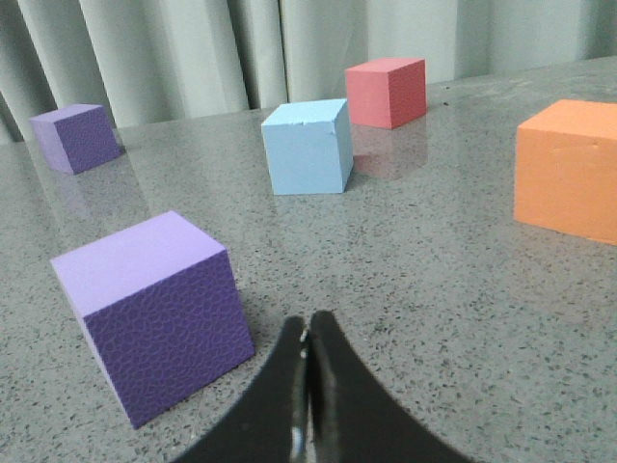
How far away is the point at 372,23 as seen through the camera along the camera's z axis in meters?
0.66

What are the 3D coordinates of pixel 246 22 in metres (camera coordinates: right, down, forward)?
(-0.079, -0.265, 0.640)

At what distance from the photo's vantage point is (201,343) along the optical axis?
0.21 metres

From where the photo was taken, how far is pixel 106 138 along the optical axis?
21.45 inches

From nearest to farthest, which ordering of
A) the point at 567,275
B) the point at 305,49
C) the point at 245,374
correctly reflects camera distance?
1. the point at 245,374
2. the point at 567,275
3. the point at 305,49

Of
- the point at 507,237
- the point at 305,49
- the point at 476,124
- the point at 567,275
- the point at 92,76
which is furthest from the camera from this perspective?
the point at 92,76

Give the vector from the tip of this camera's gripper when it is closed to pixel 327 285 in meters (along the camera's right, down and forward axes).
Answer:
(0.010, 0.005, 0.157)

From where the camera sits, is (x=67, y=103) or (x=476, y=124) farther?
(x=67, y=103)

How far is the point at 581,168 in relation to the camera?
0.853ft

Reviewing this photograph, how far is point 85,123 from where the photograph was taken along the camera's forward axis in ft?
1.72

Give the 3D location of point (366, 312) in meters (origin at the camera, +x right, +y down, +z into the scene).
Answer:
(0.032, 0.048, 0.247)

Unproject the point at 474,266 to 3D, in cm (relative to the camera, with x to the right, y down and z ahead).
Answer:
(9.5, 2.6, 26.8)

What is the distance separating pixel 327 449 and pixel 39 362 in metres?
0.24

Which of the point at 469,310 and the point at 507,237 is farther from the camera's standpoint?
the point at 507,237

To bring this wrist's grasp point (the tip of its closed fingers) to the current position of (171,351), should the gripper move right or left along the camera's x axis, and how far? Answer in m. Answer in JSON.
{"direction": "left", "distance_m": 0.059}

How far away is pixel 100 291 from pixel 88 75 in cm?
59.5

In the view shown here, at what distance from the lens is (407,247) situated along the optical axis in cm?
29.6

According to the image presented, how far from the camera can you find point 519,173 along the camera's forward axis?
0.29 m

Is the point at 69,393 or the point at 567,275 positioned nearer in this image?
the point at 69,393

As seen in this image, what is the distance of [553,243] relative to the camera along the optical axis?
277 millimetres

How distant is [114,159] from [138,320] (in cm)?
41.0

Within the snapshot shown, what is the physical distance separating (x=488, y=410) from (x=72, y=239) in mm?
324

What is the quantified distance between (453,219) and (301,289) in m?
0.12

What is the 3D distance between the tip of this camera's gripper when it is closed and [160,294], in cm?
9.5

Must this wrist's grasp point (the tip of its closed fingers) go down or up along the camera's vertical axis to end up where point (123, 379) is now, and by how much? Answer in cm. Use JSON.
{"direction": "down", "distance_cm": 3.2}

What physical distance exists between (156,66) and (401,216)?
49.3 centimetres

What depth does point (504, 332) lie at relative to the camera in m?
0.22
